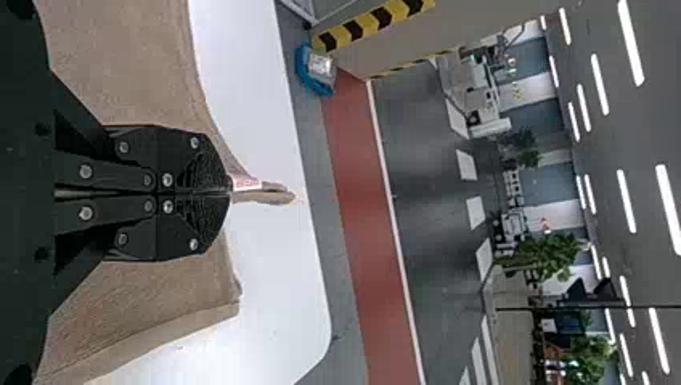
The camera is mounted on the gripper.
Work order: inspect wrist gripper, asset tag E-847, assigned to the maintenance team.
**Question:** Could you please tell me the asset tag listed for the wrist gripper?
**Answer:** E-847

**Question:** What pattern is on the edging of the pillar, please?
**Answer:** Black and yellow diagonal stripes

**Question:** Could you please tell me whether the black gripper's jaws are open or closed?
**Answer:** The gripper's jaws are closed.

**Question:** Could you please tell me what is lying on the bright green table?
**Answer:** The table is white, not green; a brown cloth is on it.

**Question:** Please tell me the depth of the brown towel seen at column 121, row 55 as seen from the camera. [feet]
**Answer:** 0.9 feet

